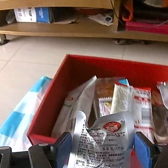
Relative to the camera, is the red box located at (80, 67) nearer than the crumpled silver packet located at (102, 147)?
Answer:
No
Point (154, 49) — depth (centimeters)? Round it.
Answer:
89 cm or so.
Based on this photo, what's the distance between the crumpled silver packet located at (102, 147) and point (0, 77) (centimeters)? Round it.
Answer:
About 81 cm.
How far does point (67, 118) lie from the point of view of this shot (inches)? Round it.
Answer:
Roughly 10 in from the viewpoint.
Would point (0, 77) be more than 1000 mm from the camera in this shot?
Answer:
No
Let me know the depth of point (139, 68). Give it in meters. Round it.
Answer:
The depth is 0.32 m.
